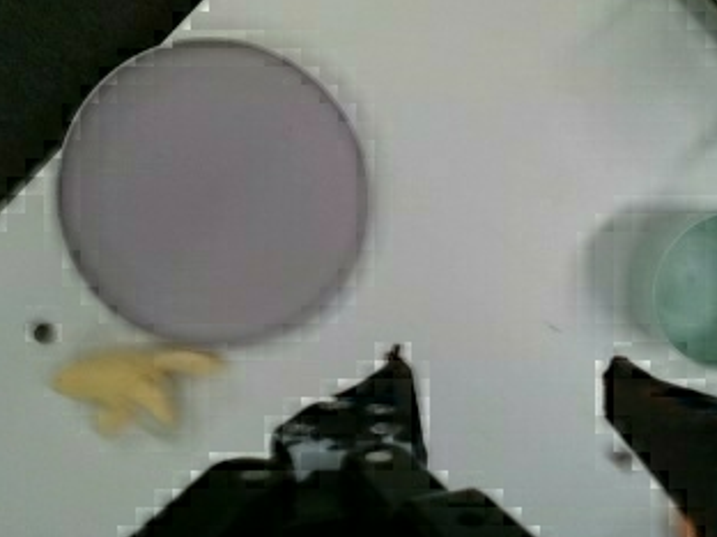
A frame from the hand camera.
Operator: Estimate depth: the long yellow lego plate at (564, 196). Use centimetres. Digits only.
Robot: Long yellow lego plate not visible.
Operator: Locate the lilac plate with one point.
Robot: (212, 189)
Operator: Tell me if pixel (79, 76) is farther away than the white table at (488, 141). Yes or no?
Robot: Yes.
Operator: What's the length of the vector from pixel (175, 306) to pixel (401, 175) in centimetres? Digits only.
Robot: 19.8
Operator: Tell which is farther away: pixel (187, 205) or pixel (86, 51).
Robot: pixel (86, 51)
